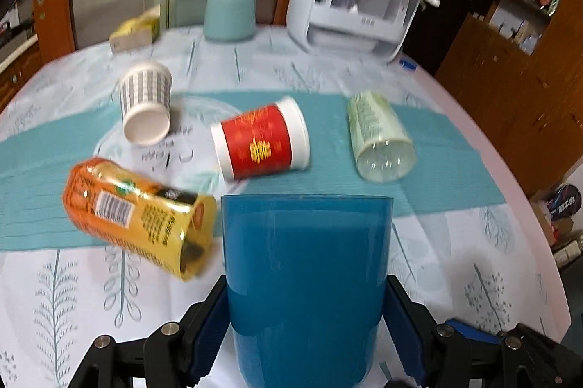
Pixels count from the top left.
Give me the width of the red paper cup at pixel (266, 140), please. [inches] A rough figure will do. 3 in
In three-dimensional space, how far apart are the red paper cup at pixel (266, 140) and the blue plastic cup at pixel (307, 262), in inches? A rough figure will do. 6 in
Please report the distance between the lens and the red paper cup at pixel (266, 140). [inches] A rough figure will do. 8 in
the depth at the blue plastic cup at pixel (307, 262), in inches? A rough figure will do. 3 in
